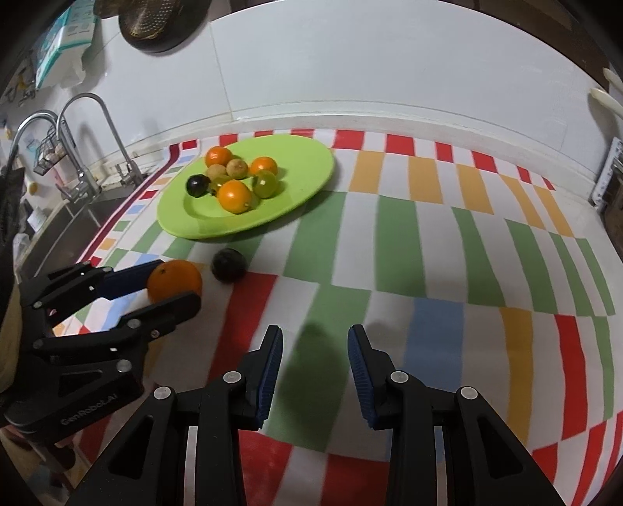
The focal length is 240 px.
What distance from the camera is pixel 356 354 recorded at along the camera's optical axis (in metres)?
0.101

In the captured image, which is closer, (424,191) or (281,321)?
(281,321)

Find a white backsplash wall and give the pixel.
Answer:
[351,58]

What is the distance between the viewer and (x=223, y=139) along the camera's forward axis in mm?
355

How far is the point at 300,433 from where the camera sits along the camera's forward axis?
4.35 inches

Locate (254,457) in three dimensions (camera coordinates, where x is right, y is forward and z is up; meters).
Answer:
(-0.035, 0.102, -0.108)

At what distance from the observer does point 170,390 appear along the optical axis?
62 mm

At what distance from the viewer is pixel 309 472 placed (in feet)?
0.313

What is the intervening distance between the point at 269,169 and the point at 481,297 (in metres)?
0.234

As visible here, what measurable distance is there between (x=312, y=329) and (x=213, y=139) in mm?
388

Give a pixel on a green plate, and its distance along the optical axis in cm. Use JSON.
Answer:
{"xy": [308, 164], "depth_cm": 26.0}

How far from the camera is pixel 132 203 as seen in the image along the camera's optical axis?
307 mm

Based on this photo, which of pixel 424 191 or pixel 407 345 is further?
pixel 424 191

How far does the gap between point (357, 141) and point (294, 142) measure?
89 mm

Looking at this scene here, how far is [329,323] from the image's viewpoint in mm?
152

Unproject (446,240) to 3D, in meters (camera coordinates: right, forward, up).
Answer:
(0.113, 0.185, 0.024)

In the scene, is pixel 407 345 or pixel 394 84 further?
pixel 394 84

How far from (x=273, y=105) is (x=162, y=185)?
0.735 feet

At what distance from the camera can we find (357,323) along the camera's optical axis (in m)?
0.150

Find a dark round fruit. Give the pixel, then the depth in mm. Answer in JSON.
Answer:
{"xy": [229, 265], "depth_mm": 168}
